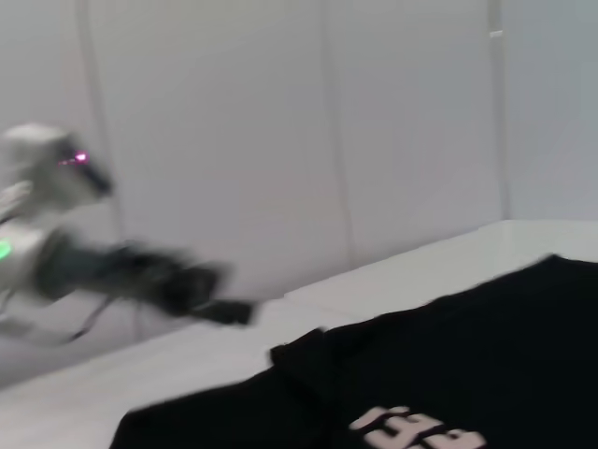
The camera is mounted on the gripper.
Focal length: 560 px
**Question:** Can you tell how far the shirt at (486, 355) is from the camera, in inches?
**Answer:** 21.6 inches

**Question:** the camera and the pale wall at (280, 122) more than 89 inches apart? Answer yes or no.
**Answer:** No

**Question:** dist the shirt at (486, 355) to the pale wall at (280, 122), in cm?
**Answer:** 53.6 centimetres

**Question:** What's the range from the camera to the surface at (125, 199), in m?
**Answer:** 0.827 metres

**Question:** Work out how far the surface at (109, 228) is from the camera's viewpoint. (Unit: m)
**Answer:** 0.819 metres

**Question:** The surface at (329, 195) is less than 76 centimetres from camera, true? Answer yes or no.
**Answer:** No

